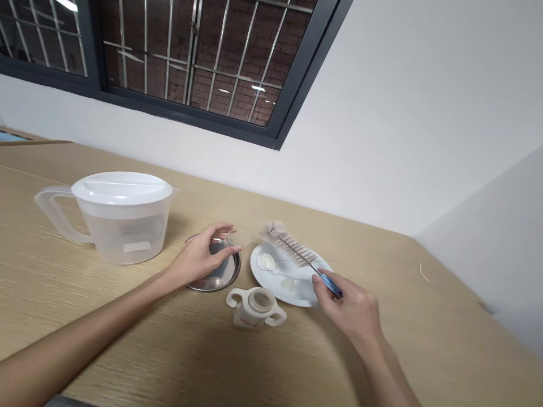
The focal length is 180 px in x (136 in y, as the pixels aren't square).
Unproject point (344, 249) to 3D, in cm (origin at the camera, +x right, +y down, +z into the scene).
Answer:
(25.0, 21.0, 63.8)

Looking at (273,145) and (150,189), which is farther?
(273,145)

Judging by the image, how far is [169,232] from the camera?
0.464 meters

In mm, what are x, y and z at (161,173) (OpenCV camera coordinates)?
(-532, -194, 800)

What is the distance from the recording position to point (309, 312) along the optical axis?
1.187 feet

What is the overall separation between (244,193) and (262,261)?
451 mm

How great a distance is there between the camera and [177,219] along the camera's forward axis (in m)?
0.534

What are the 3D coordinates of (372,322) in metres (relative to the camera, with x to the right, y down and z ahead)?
(0.144, 0.227, 0.269)

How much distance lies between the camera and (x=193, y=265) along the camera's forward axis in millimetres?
257

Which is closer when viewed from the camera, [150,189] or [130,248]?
[150,189]

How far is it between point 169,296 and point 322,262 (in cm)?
34.7

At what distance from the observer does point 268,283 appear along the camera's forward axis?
0.387m

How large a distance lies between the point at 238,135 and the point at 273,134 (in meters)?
0.152

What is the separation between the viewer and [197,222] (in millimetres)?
531

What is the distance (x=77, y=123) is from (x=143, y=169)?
2.630 ft

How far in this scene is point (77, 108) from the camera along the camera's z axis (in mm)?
1001

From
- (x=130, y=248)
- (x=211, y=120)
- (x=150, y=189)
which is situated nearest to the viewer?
(x=150, y=189)

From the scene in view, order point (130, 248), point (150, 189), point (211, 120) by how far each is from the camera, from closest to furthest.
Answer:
1. point (150, 189)
2. point (130, 248)
3. point (211, 120)

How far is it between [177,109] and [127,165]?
0.429 metres

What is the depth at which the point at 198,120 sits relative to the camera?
0.731 meters

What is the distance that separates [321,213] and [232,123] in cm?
64.3

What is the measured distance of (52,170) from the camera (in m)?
0.779
